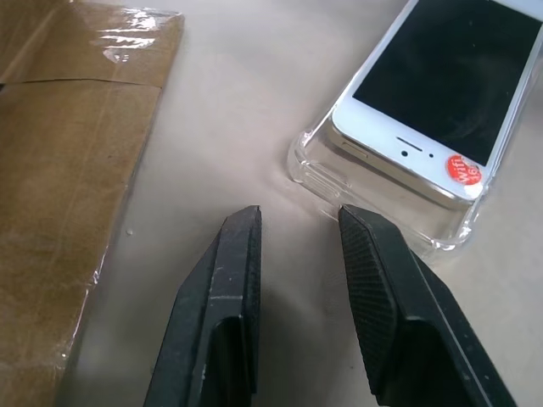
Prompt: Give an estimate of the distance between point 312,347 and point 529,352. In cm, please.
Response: 6.1 cm

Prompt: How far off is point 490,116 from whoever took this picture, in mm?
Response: About 112 mm from the camera.

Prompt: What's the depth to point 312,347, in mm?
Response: Roughly 86 mm.

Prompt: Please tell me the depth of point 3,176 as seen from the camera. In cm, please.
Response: I'd say 9.5 cm.

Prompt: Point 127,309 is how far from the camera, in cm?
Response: Estimated at 8.5 cm.

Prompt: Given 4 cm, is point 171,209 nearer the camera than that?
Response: Nope

